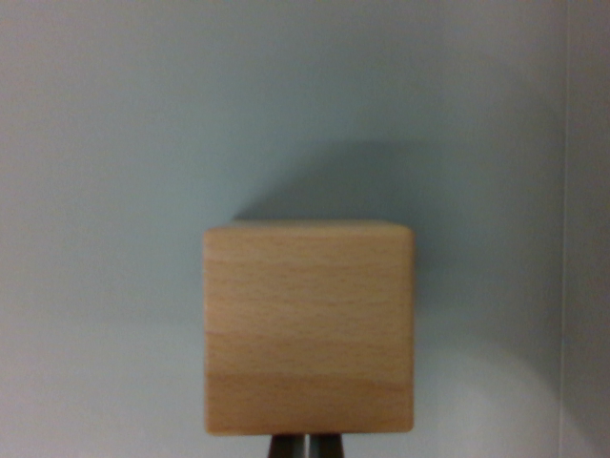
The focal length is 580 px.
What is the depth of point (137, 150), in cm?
15.6
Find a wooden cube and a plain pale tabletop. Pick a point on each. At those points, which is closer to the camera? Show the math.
Wooden cube: at (308, 327), depth: about 11.4 cm
Plain pale tabletop: at (114, 143), depth: about 15.6 cm
Compare the depths: 11.4 < 15.6
Answer: wooden cube
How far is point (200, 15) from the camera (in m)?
0.154
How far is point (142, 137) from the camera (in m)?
0.156
